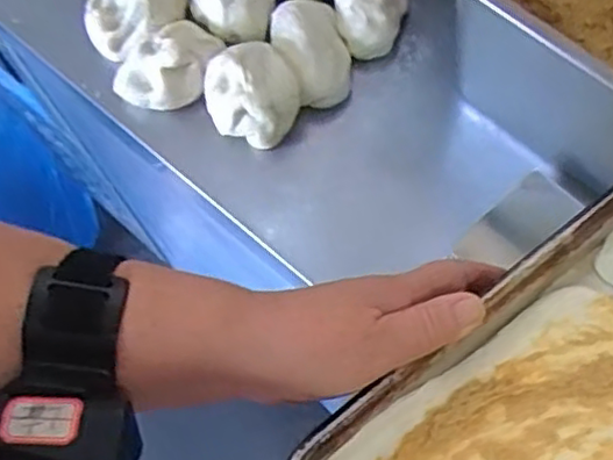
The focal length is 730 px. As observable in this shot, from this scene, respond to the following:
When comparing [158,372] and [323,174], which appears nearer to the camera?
[158,372]

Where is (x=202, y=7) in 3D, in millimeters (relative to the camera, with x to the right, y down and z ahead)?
(-81, -182, 665)

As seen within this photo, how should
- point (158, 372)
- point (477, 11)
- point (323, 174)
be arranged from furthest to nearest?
1. point (323, 174)
2. point (477, 11)
3. point (158, 372)

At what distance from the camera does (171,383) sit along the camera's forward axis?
0.328 meters

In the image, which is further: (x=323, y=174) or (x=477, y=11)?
(x=323, y=174)

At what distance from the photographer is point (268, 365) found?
1.031 feet

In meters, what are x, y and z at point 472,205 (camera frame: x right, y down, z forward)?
(0.145, -0.022, 0.633)

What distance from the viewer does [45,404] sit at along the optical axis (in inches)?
12.24

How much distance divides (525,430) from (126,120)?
1.503 ft

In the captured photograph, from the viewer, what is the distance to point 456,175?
629 mm

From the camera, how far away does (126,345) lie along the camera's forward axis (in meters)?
0.323

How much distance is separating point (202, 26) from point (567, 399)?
478mm

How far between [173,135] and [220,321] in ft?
1.228

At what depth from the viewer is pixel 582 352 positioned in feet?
1.108

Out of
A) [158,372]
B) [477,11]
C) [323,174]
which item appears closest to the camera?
[158,372]

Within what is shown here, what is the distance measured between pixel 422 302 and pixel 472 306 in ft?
0.077

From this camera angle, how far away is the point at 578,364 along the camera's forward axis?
33.5 centimetres

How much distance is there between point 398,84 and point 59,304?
405mm

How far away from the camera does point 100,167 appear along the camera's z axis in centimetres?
104.8

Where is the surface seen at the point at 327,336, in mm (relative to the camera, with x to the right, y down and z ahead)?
(9, 46, 313)

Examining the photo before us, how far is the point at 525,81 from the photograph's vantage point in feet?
2.154

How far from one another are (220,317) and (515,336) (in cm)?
14.4
